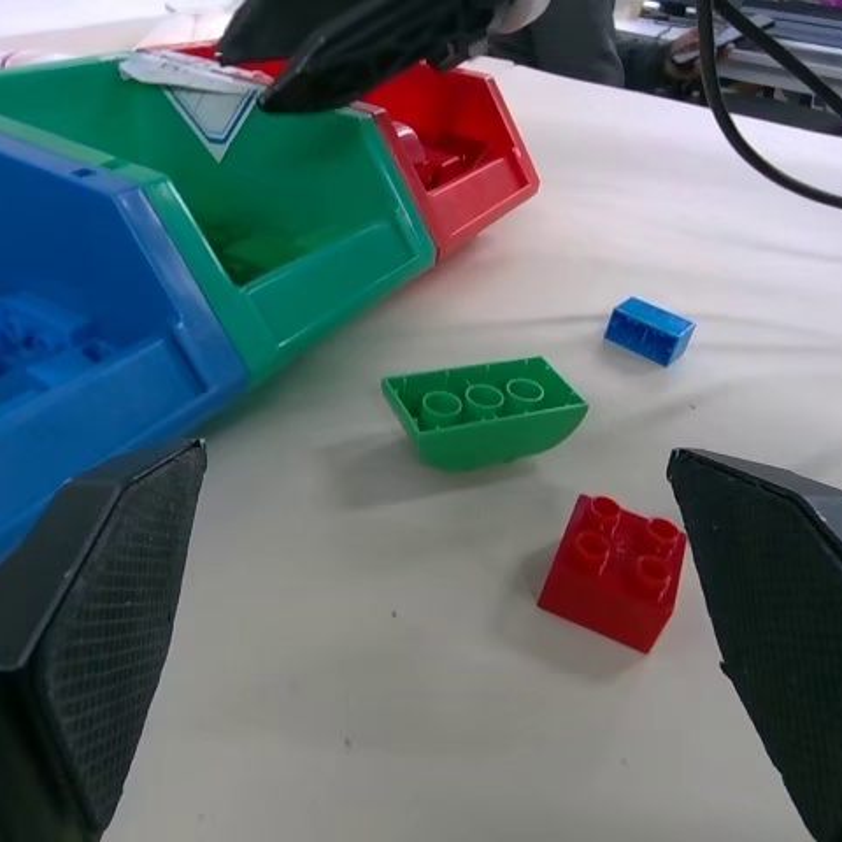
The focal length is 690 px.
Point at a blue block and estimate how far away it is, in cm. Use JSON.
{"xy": [649, 332], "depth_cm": 28.5}
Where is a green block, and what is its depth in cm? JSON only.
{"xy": [479, 416], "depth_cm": 21.7}
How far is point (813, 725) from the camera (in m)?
0.07
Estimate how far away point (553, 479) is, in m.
0.22
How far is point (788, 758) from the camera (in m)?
0.07
